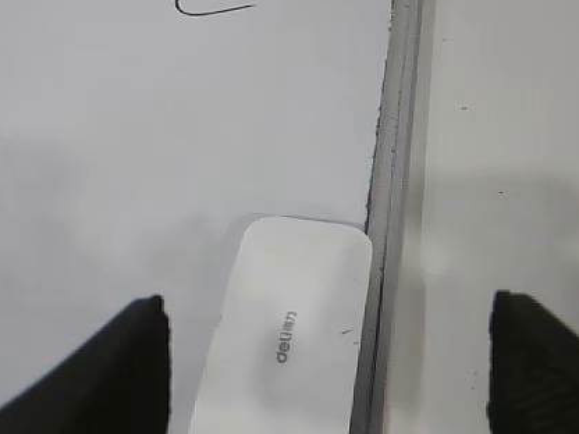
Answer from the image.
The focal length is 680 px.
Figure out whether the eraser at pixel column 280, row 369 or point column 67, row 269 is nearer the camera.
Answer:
the eraser at pixel column 280, row 369
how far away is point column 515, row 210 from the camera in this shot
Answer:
roughly 37.3 cm
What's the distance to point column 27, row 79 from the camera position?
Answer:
roughly 43.2 cm
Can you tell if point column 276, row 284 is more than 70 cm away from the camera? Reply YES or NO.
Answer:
NO
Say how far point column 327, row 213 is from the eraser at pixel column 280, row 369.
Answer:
roughly 10.8 cm
